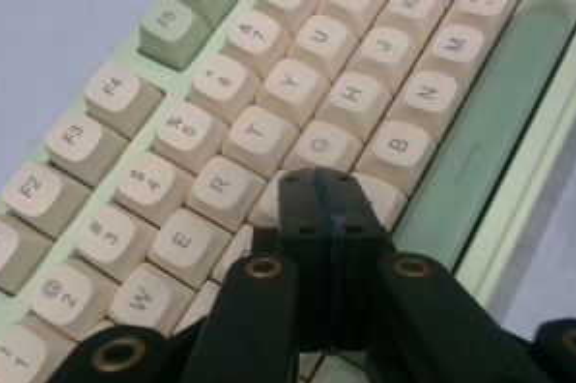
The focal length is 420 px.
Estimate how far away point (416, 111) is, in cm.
11.8
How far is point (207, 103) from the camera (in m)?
0.125
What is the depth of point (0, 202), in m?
0.122
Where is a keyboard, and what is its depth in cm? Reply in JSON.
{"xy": [418, 93], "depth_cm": 11.9}
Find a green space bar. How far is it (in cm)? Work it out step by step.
Position in the image: (449, 198)
Edge pixels: (461, 110), (517, 140)
Span in pixels = √((517 − 461)² + (140 − 110)²) = 64 px
Actual span ≈ 1.7 cm
Depth = focal length × actual span / span in pixels = 420 × 1.7 / 64 = 11.2 cm
